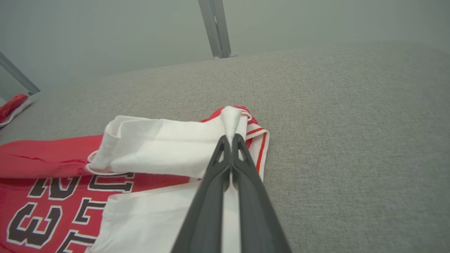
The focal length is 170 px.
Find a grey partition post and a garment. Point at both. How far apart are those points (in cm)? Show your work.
Grey partition post: pixel (211, 16), depth: about 59.0 cm
Garment: pixel (50, 206), depth: about 18.9 cm
Offset across the image: about 49.3 cm
Depth offset = 59.0 - 18.9 = 40.1 cm
Straight-line distance = sqrt(offset across the image^2 + depth offset^2) = sqrt(49.3^2 + 40.1^2) = 63.5 cm
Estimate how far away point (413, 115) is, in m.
0.187
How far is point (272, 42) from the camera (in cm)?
63.3
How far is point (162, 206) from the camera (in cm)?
15.5
